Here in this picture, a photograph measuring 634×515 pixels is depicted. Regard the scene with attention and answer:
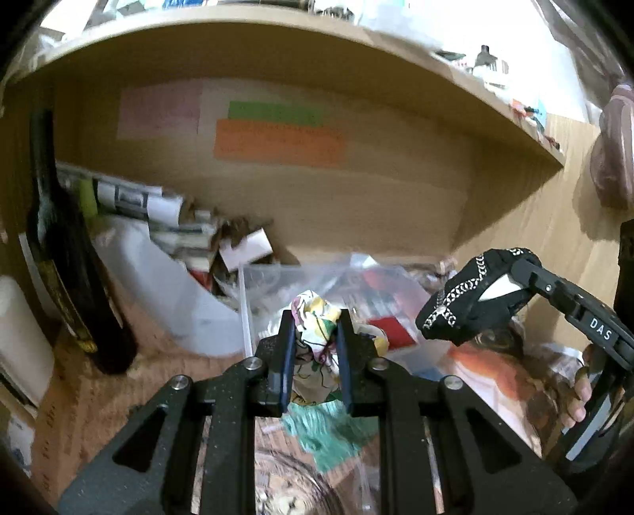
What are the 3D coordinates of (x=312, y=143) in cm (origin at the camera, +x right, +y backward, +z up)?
(-0.7, -35.1, 17.5)

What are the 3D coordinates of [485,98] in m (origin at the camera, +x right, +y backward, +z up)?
(0.161, -0.154, 0.151)

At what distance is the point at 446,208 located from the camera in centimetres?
47.2

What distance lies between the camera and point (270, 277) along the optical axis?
31.7cm

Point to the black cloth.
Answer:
(460, 305)

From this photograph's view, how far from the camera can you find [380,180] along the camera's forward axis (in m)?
0.409

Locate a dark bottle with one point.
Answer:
(67, 258)

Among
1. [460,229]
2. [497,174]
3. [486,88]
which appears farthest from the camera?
[460,229]

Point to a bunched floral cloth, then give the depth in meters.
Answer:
(314, 317), 0.113 meters

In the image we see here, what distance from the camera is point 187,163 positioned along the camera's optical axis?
0.315 m

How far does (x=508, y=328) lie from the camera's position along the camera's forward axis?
13.94 inches

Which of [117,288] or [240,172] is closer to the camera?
[117,288]

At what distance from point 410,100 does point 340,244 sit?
282 mm

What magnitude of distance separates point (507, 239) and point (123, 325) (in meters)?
0.629

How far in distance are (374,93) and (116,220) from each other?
365mm

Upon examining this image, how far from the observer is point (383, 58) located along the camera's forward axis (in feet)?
0.460

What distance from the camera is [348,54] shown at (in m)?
0.149

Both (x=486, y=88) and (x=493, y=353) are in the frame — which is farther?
(x=493, y=353)

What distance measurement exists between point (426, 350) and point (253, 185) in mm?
333

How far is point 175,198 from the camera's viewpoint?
0.771 ft
